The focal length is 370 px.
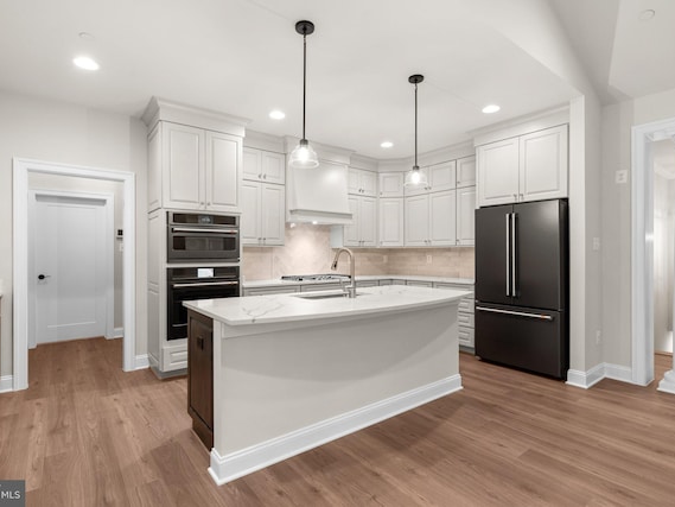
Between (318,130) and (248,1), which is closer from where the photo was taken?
(248,1)

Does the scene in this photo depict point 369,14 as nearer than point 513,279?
Yes

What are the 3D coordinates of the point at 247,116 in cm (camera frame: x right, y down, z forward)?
(-98, -147, 399)

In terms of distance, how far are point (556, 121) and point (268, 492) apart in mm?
4035

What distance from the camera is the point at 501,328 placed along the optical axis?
164 inches

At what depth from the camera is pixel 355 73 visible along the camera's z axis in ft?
10.0

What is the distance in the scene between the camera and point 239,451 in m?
2.10

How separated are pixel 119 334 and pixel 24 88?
3581 millimetres

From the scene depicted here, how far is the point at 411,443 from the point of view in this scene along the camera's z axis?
2487mm

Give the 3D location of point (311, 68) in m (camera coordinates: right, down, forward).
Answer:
(-0.21, -1.47, 2.96)

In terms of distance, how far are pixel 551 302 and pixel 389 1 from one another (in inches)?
120

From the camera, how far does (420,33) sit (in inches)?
99.5

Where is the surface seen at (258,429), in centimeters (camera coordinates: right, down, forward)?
(-47, 103, 217)

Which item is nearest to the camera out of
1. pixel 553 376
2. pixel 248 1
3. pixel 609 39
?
pixel 248 1

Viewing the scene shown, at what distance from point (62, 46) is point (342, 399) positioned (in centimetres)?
320

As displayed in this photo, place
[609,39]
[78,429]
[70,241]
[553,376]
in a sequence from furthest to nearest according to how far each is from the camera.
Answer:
[70,241]
[553,376]
[609,39]
[78,429]

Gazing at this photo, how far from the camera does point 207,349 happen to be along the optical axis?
224 cm

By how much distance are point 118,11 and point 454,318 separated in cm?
340

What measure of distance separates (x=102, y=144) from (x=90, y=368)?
2.42m

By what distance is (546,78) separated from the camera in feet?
10.4

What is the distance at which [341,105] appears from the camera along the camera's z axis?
3.71 meters

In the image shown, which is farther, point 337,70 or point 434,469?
point 337,70

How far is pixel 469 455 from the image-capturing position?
2.36 meters
